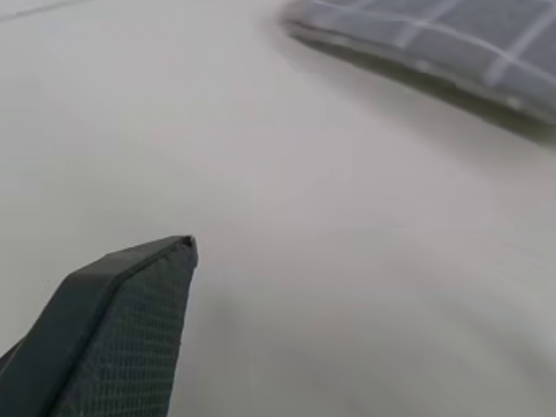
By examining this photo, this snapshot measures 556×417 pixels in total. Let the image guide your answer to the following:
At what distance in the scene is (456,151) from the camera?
7.79 inches

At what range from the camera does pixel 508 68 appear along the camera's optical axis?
20.3 cm

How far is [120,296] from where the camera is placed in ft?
0.250

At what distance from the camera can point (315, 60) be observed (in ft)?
0.764

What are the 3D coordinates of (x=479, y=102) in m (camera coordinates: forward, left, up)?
(0.215, -0.069, 0.037)

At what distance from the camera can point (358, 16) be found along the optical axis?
0.786 ft

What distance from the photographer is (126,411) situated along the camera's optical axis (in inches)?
2.93

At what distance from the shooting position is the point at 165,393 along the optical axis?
8.9 centimetres

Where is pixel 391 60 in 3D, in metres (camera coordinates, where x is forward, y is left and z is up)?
(0.232, -0.042, 0.054)

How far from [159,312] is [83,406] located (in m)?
0.023

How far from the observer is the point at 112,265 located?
0.084 m

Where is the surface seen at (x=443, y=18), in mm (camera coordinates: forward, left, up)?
(225, -59, 68)

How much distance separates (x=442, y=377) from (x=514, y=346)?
0.018 metres

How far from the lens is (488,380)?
136mm

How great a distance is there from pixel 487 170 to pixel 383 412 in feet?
0.297

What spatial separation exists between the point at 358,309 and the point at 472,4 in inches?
5.37

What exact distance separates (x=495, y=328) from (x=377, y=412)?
35mm
